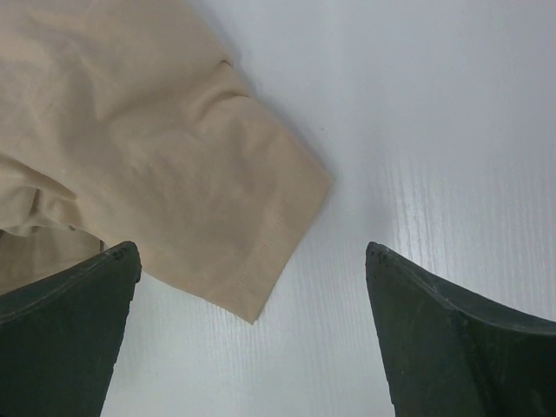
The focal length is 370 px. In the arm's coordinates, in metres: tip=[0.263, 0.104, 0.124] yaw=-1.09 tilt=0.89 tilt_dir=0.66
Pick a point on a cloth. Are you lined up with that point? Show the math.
Cloth: at (89, 136)
Where the gripper would land, going straight down: (291, 232)
Gap right in the picture ≈ -0.101 m
Gap up in the picture ≈ 0.058 m
Picture right, in the arm's axes = (cos(yaw), sin(yaw)) = (cos(-1.09), sin(-1.09)) = (0.462, -0.887)
Picture up, in the arm's axes = (-sin(yaw), cos(yaw)) = (0.887, 0.462)
Move = gap right * picture right + gap up * picture up = -0.101 * (0.462, -0.887) + 0.058 * (0.887, 0.462) = (0.005, 0.116) m
New position = tip + move = (0.263, 0.104) + (0.005, 0.116) = (0.268, 0.220) m
Distance to move = sqrt(0.005^2 + 0.116^2) = 0.116 m
Lined up (within 0.02 m)? 0.116 >= 0.02, so no
